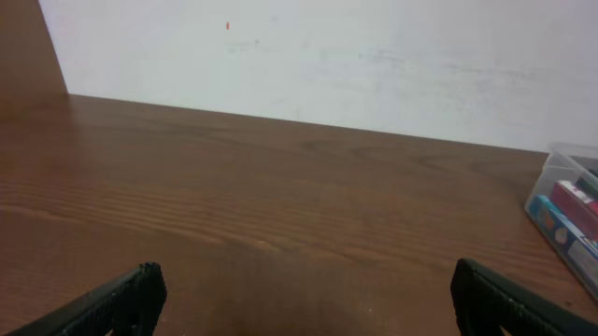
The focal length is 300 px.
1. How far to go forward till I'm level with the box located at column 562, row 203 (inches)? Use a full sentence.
Looking down the gripper's axis, the fingertips are behind the box located at column 562, row 203 by 9.5 inches.
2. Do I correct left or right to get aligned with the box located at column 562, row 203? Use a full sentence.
The lateral correction needed for the box located at column 562, row 203 is to the right.
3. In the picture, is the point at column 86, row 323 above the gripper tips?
No.
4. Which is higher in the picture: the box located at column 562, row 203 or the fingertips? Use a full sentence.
In the picture, the box located at column 562, row 203 appears higher than the fingertips.
